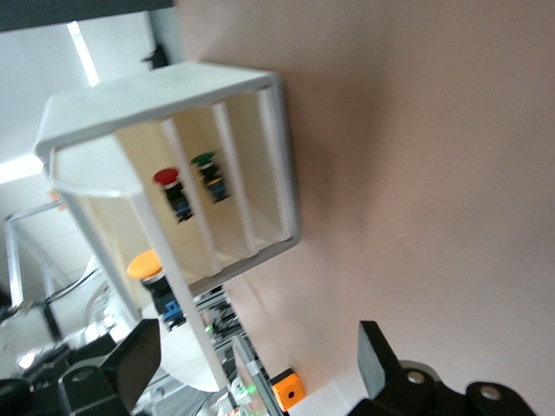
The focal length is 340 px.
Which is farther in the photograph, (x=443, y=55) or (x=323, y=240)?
(x=323, y=240)

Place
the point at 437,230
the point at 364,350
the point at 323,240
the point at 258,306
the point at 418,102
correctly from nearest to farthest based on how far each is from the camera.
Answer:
1. the point at 364,350
2. the point at 418,102
3. the point at 437,230
4. the point at 323,240
5. the point at 258,306

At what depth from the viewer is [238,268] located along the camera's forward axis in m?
0.535

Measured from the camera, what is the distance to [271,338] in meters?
1.112

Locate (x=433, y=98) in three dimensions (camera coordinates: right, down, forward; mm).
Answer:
(117, -87, 256)

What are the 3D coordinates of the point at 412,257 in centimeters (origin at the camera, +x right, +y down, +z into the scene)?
(13.6, 4.8, 34.5)

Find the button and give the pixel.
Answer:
[152,277]

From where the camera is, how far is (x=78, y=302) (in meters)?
0.703

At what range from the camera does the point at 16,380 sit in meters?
0.105

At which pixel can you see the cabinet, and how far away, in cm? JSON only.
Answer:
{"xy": [174, 96], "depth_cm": 40.2}

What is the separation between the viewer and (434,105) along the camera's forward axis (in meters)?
0.257

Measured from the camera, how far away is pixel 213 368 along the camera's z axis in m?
0.341

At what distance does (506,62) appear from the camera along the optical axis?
0.203m

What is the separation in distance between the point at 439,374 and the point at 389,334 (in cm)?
7.5

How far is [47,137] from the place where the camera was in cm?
33.4

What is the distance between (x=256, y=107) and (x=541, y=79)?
0.339 m

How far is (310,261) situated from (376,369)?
460 mm

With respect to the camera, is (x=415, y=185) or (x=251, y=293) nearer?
(x=415, y=185)

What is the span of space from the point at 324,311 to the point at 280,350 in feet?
1.718
